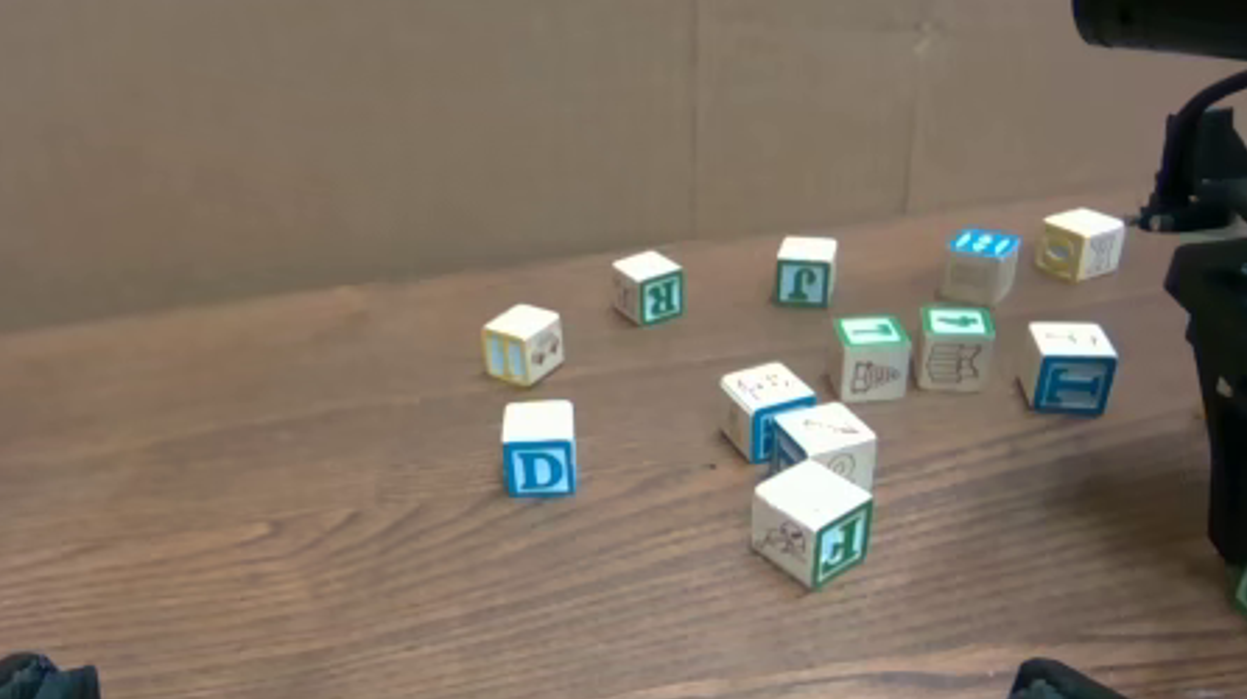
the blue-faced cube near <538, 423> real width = 3 centimetres
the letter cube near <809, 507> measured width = 5 centimetres
